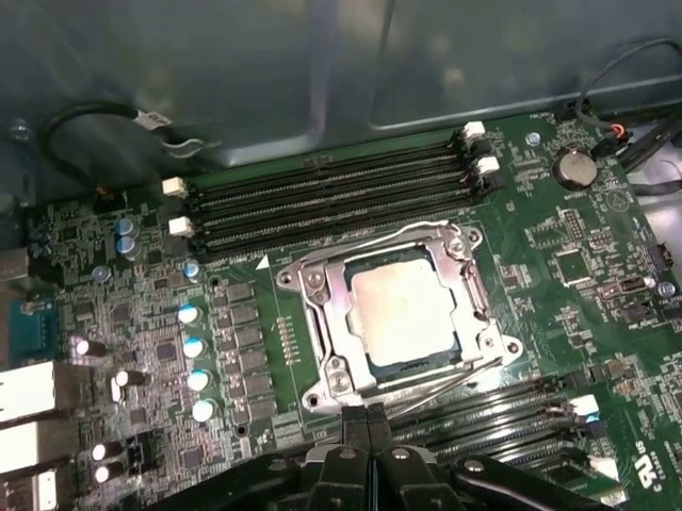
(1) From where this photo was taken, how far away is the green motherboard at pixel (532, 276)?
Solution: About 206mm.
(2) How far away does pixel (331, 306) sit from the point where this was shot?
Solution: About 189mm.
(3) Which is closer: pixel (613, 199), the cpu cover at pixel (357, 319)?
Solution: The cpu cover at pixel (357, 319).
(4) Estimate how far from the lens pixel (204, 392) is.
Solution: About 180mm.
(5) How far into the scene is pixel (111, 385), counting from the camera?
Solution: About 178mm.
